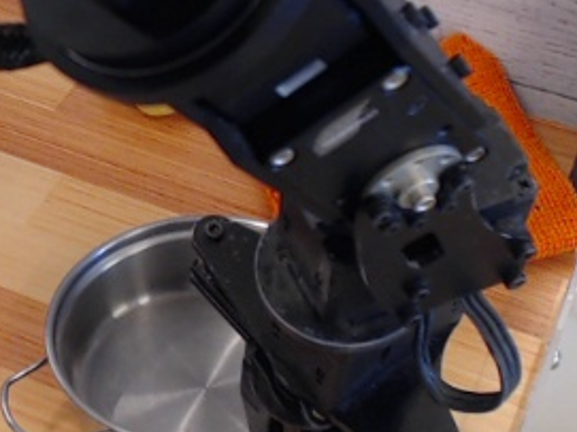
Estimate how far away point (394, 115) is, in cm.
21.7
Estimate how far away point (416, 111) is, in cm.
21.8
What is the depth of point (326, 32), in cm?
20.1
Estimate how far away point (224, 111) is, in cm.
20.9
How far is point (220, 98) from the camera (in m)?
0.206
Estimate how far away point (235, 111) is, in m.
0.210
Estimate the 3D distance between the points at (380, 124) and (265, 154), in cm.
2.0
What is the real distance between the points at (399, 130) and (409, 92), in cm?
1.0
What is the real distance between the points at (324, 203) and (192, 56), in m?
0.068
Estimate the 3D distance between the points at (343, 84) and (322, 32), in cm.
1.3
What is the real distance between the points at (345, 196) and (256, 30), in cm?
6.8
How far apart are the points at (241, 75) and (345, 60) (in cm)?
2.1
